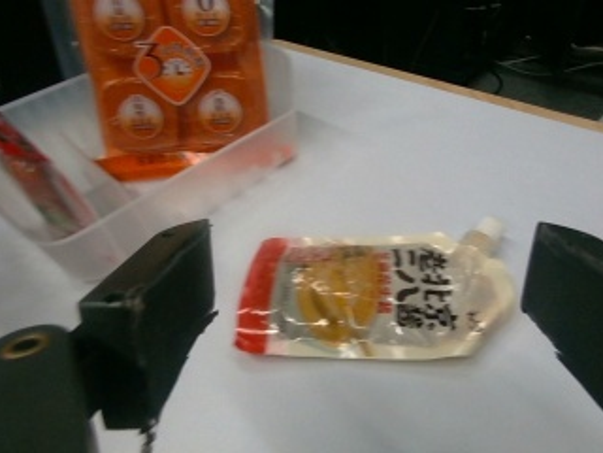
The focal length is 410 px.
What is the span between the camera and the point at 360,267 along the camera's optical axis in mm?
254

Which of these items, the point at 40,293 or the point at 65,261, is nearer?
the point at 65,261

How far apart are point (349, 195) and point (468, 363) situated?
16.3 centimetres

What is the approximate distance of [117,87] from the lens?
353mm

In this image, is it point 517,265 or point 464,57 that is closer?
point 517,265

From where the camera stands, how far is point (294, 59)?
0.560m

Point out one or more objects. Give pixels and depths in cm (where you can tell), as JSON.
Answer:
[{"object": "clear tray", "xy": [162, 189]}, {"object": "pouch", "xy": [343, 302], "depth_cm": 23.8}]

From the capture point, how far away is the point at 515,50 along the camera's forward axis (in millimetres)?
1820

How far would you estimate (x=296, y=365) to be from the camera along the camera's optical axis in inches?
9.17

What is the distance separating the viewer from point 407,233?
292mm

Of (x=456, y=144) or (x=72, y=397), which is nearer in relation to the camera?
(x=72, y=397)

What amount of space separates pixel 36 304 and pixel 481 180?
34.5 centimetres

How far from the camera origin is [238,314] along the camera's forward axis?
9.66 inches

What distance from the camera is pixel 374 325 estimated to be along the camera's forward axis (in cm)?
22.8

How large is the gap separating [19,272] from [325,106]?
0.318 m

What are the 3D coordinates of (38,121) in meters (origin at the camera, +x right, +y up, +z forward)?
(-0.218, 0.087, 0.353)

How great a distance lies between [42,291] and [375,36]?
1.539m

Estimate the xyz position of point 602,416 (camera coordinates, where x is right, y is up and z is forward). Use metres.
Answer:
(0.144, -0.091, 0.186)
